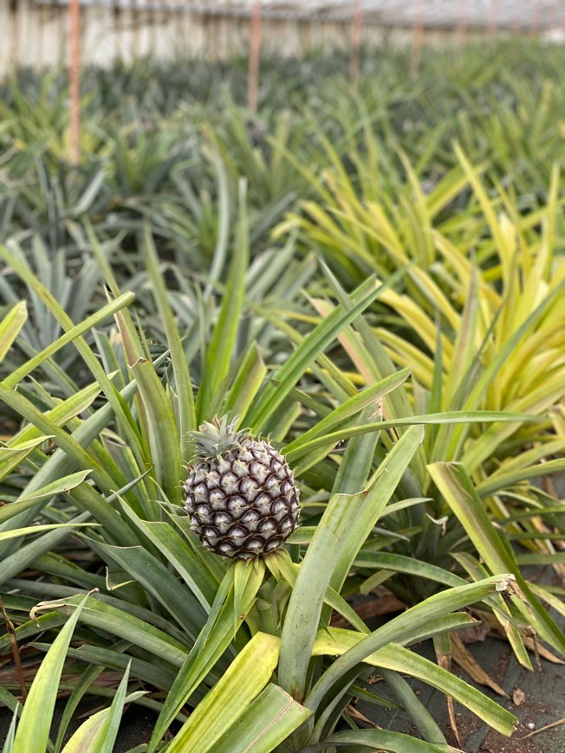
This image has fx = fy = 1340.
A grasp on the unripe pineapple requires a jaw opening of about 0.12 m.
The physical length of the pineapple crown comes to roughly 0.06 m.
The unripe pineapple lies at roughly 1.43 m from the camera.
